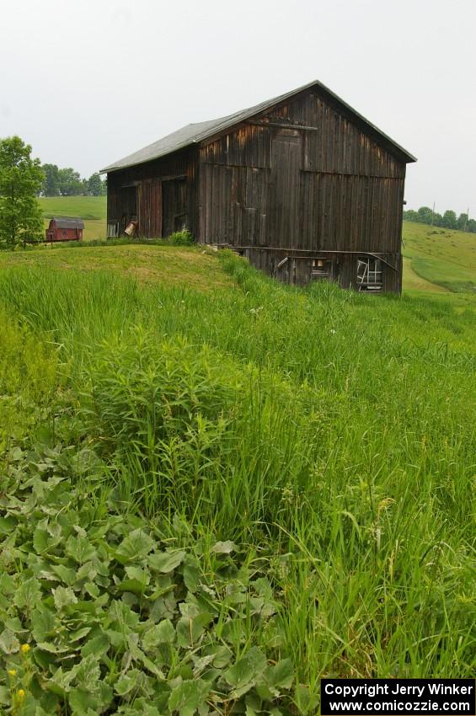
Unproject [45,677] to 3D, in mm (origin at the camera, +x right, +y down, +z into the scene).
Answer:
(-746, 1237, 2359)

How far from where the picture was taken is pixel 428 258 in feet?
234

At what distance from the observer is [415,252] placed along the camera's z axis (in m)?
76.0

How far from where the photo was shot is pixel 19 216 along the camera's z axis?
39.4 metres

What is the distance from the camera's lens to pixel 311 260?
21.6 m

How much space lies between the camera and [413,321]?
15.0 meters

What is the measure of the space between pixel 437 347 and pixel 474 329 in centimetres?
711

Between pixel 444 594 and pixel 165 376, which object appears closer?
pixel 444 594

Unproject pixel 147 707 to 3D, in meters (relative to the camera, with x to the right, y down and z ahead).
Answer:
(-0.33, 1.26, 2.21)

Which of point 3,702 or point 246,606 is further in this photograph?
point 246,606

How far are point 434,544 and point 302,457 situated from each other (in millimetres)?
932

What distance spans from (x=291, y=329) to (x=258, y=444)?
3.64 meters

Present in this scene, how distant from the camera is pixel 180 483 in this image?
3.42 metres

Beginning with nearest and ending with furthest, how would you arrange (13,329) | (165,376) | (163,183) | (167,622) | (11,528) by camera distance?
1. (167,622)
2. (11,528)
3. (165,376)
4. (13,329)
5. (163,183)

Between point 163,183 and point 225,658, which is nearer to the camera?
point 225,658

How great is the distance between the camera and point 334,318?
925 centimetres

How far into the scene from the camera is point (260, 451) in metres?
3.56

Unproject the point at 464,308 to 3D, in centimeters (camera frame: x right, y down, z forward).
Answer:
(884, -192, 2378)

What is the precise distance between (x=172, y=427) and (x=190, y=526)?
0.62m

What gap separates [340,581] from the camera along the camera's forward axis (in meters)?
2.61

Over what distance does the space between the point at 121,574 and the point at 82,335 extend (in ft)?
8.91

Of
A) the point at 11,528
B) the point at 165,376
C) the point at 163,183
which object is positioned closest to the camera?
the point at 11,528

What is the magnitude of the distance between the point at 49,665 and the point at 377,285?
21955 millimetres
